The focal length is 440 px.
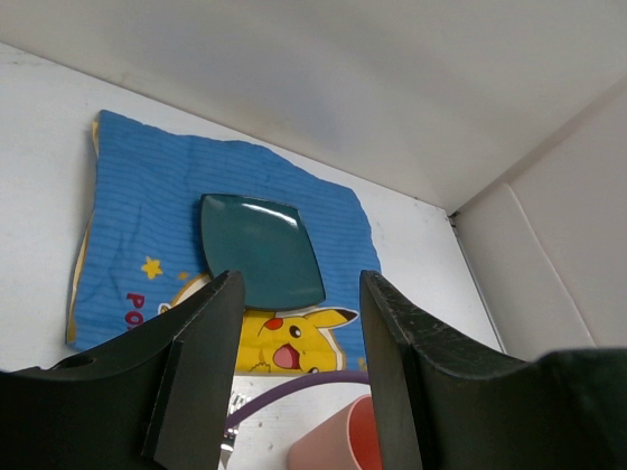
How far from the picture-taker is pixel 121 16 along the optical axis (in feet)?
1.89

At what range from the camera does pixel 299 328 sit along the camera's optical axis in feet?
1.98

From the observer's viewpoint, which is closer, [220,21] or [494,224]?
[220,21]

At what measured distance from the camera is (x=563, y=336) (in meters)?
0.85

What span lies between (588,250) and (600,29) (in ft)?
1.31

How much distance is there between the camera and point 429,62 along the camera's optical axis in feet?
2.36

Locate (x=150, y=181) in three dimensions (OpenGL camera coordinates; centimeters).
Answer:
(-21.2, 6.9, -57.0)

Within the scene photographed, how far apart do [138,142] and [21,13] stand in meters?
0.21

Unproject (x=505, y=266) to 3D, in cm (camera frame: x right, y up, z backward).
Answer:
(43.3, -7.2, -98.1)

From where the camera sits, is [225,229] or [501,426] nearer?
[501,426]

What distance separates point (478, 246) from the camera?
1.05 m

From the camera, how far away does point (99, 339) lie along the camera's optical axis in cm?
42.0

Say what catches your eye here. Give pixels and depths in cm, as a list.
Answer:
- plate (260, 248): 62.2 cm

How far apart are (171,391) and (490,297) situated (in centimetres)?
101.5

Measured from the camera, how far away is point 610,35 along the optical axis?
738 millimetres

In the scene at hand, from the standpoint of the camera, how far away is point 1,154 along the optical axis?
49.6cm

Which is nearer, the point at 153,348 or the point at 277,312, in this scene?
the point at 153,348

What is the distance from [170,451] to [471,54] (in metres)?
0.78
